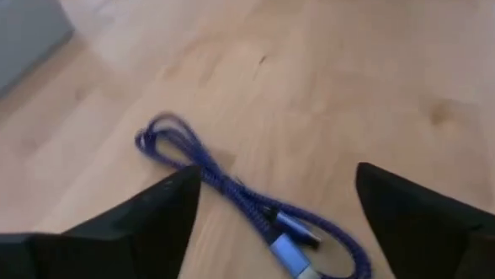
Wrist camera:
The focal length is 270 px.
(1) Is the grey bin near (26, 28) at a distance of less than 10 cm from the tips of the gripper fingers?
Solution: No
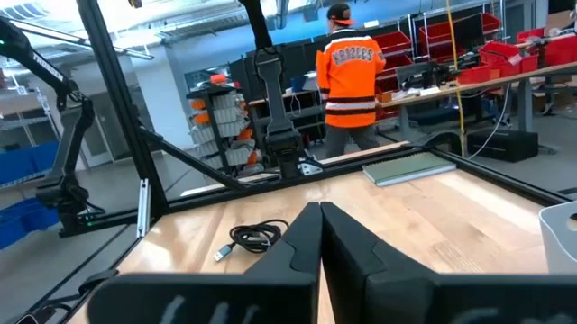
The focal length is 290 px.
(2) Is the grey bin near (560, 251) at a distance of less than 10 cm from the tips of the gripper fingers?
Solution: No
